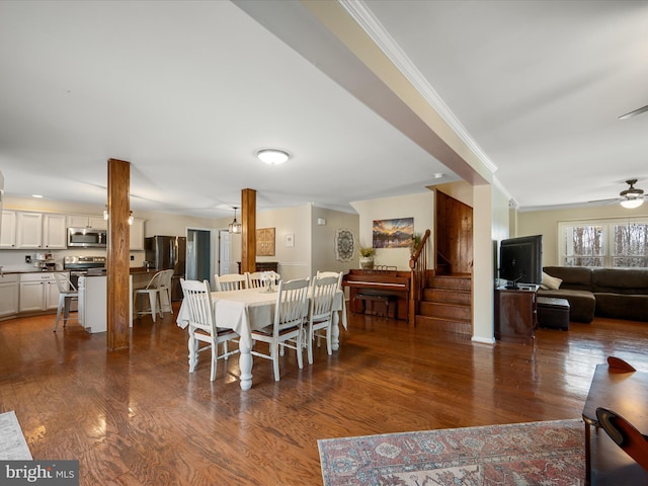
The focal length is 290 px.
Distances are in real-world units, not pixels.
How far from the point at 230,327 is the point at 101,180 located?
12.5 ft

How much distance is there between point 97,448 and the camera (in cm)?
177

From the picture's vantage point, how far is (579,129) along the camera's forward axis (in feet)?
9.35

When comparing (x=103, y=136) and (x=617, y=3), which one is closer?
(x=617, y=3)

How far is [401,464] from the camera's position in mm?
1644

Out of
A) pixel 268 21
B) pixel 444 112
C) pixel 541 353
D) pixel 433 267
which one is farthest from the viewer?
pixel 433 267

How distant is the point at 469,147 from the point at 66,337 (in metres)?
5.83

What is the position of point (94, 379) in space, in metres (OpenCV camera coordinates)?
(-2.18, 1.29, 2.76)

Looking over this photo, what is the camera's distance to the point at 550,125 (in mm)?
2754

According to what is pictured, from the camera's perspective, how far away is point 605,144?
325cm

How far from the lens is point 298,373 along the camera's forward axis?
9.64 ft

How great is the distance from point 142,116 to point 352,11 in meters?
2.13

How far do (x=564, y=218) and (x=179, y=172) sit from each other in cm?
872

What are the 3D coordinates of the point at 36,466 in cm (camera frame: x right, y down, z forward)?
(-160, 124, 162)

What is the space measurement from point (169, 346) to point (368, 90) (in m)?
3.77

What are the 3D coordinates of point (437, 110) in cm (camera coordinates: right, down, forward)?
(93, -108, 237)

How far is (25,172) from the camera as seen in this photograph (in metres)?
4.24

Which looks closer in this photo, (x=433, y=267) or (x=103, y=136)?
(x=103, y=136)

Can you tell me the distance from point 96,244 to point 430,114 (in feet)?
24.3

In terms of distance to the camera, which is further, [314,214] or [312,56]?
[314,214]

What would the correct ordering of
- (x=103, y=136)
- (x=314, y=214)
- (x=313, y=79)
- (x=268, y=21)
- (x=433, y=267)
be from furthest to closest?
1. (x=314, y=214)
2. (x=433, y=267)
3. (x=103, y=136)
4. (x=313, y=79)
5. (x=268, y=21)

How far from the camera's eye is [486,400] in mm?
2375

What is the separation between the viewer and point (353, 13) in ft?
4.69
